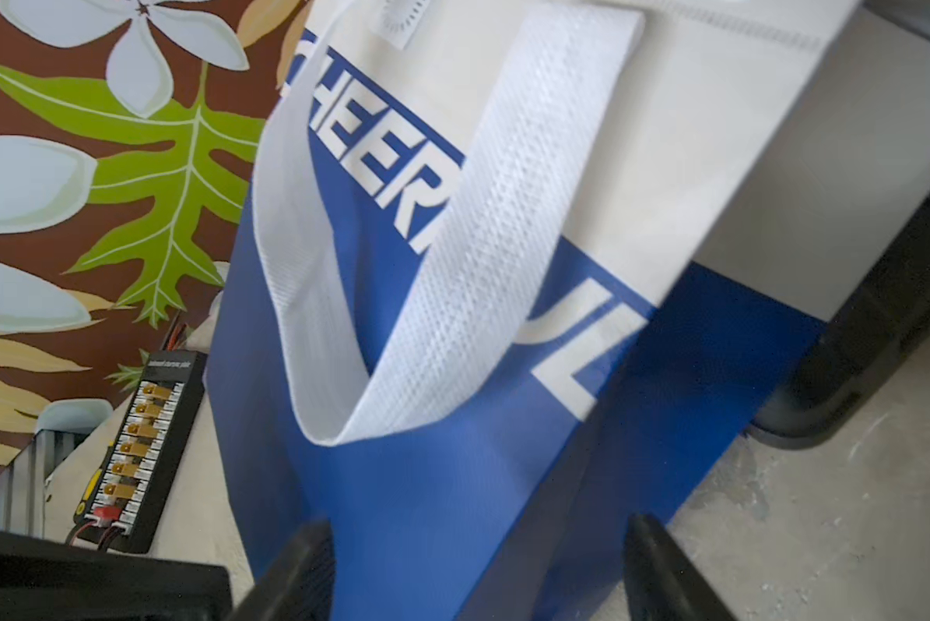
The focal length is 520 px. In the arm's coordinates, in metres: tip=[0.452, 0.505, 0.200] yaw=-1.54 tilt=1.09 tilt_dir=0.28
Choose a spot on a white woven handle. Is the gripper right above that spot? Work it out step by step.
White woven handle: at (538, 173)
Going straight down, the gripper lands at: (650, 589)
Error right in the image ≈ 0.021 m, ignoring height (the point only appears left of the landing spot because of the viewpoint)
Error up in the image ≈ 0.064 m
Image right, in the arm's axes = (cos(yaw), sin(yaw)) = (cos(-1.54), sin(-1.54)) = (0.031, -1.000)
Image up, in the arm's axes = (-sin(yaw), cos(yaw)) = (1.000, 0.031)
Move = error right · image right + error up · image up = 0.021 · (0.031, -1.000) + 0.064 · (1.000, 0.031) = (0.065, -0.019) m
Goal = tip + move = (0.452, 0.505) + (0.065, -0.019) = (0.517, 0.486) m
Distance to move = √(0.065² + (-0.019)²) = 0.068 m
Lined up (within 0.02 m)? 0.068 ≥ 0.02, so no
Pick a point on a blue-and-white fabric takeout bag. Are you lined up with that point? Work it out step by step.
Blue-and-white fabric takeout bag: at (699, 108)
Going straight down, the gripper lands at: (650, 589)
Error right in the image ≈ 0.054 m
Error up in the image ≈ 0.070 m
Image right, in the arm's axes = (cos(yaw), sin(yaw)) = (cos(-1.54), sin(-1.54)) = (0.031, -1.000)
Image up, in the arm's axes = (-sin(yaw), cos(yaw)) = (1.000, 0.031)
Move = error right · image right + error up · image up = 0.054 · (0.031, -1.000) + 0.070 · (1.000, 0.031) = (0.072, -0.052) m
Goal = tip + move = (0.452, 0.505) + (0.072, -0.052) = (0.524, 0.453) m
Distance to move = √(0.072² + (-0.052)²) = 0.089 m
Lined up (within 0.02 m)? 0.089 ≥ 0.02, so no
